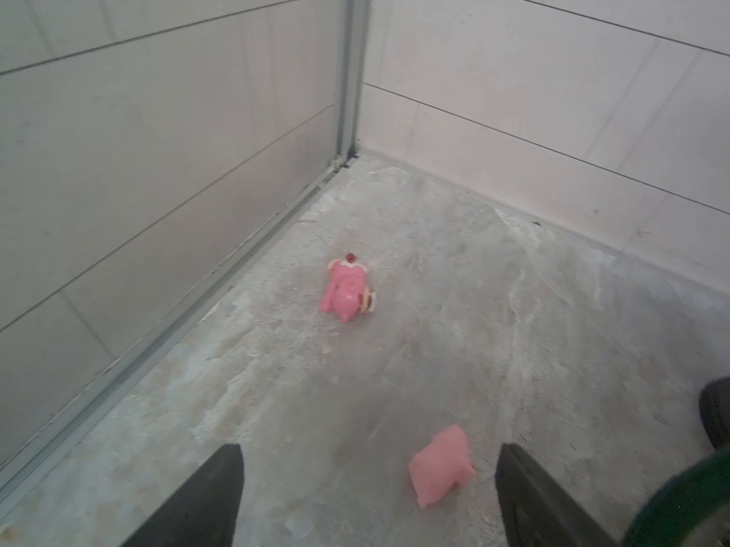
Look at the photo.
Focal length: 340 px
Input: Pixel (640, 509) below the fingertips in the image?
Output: Yep
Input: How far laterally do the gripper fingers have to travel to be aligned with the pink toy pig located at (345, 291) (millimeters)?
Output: 24 millimeters left
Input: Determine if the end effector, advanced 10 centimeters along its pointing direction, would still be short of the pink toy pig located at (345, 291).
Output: Yep
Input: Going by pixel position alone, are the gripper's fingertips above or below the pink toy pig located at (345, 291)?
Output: Below
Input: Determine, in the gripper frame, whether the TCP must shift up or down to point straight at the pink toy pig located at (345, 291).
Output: Down
